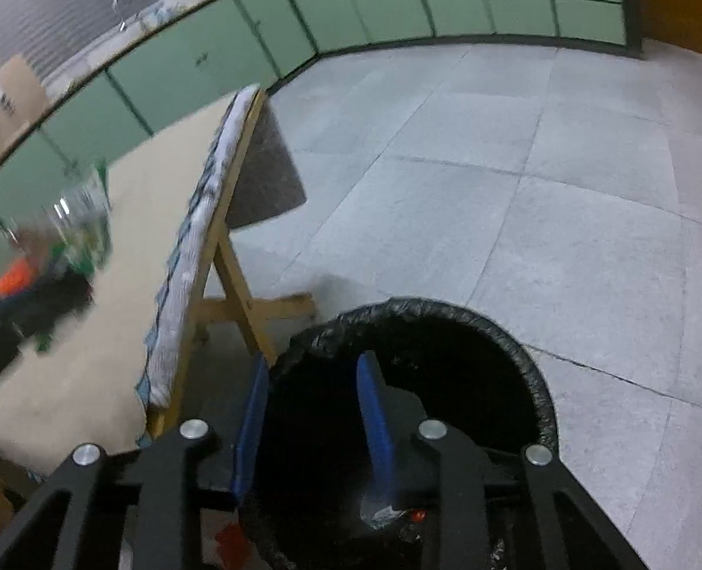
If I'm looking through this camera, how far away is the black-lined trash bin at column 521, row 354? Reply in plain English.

From the viewpoint of this photo, the black-lined trash bin at column 521, row 354 is 0.331 m away.

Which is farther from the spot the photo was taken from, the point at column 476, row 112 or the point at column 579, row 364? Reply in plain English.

Comparing how far the point at column 476, row 112 and the point at column 579, row 364 are from the camera, the farther is the point at column 476, row 112.

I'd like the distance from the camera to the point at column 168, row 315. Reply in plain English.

In camera coordinates, the point at column 168, row 315 has a depth of 0.216 m.

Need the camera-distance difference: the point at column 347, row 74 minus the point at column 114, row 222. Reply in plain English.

Relative to the camera, the point at column 347, row 74 is deeper than the point at column 114, row 222 by 1.437 m.

